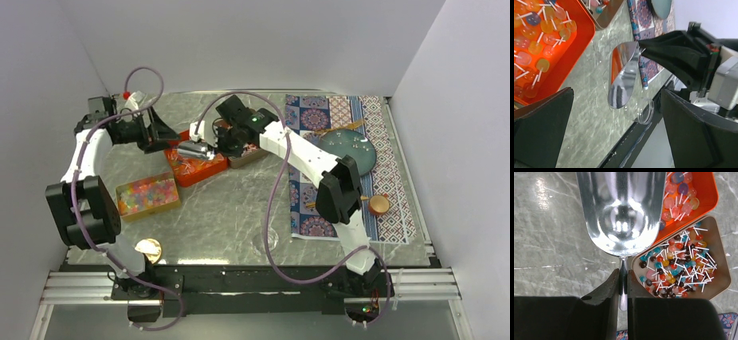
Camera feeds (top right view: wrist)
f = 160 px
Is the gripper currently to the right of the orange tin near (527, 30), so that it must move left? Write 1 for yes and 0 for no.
1
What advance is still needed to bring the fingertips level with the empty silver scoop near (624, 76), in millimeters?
29
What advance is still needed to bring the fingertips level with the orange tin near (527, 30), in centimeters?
13.7
